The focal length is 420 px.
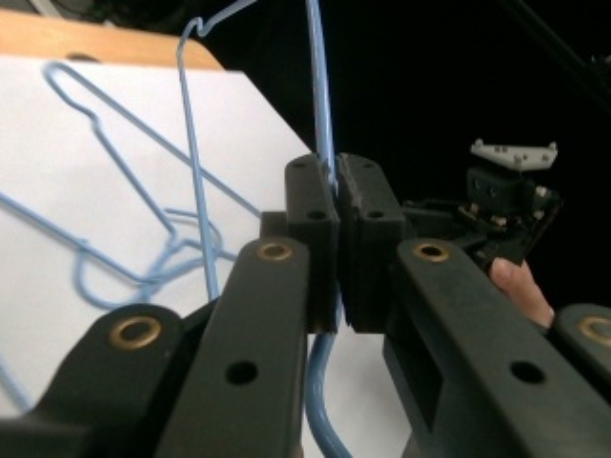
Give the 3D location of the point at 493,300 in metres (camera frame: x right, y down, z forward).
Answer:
(0.030, 0.012, 0.066)

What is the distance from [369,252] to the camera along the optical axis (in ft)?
0.29

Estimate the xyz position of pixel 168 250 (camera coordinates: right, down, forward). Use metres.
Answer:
(-0.113, 0.018, 0.345)

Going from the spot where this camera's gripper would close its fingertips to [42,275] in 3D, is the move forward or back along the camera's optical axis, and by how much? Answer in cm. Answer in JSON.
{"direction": "forward", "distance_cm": 16.1}

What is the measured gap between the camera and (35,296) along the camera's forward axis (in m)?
0.26

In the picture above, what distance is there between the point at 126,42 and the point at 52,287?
40.0 cm

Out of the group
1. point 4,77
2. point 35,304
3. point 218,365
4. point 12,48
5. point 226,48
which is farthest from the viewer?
point 226,48

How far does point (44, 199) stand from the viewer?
30.4cm

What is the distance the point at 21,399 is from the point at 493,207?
1.073ft

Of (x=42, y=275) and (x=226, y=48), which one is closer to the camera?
(x=42, y=275)

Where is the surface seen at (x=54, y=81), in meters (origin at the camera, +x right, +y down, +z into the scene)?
(-0.234, -0.138, 0.384)

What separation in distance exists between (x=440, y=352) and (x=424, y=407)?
0.60 inches

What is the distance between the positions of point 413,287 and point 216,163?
41.9 centimetres

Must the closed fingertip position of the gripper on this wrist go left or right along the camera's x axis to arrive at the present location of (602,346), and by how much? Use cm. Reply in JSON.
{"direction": "right", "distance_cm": 3.7}

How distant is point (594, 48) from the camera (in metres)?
0.94

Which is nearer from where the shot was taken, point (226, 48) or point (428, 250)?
point (428, 250)

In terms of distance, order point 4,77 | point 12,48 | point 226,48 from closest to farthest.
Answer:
point 4,77, point 12,48, point 226,48

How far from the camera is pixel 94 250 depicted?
0.30 m

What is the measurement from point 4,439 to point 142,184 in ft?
1.18

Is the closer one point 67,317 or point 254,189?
point 67,317

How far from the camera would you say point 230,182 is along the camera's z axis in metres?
0.46

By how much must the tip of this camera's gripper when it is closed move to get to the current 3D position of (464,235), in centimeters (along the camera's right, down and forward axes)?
(11.9, 1.0, 21.2)

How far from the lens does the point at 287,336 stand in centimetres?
5.9

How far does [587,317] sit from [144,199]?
14.03 inches

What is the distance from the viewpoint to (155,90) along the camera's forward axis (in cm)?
47.9

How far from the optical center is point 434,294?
68mm

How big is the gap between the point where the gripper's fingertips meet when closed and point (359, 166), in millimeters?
17
